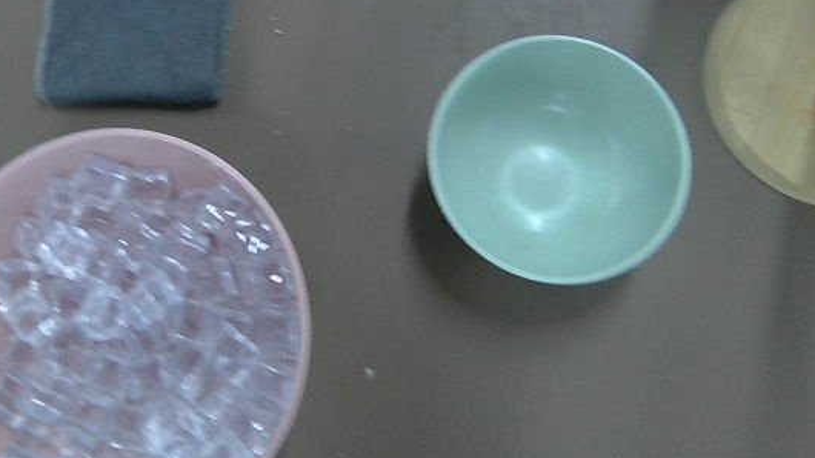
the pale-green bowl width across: 14 centimeters
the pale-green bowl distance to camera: 42 centimeters
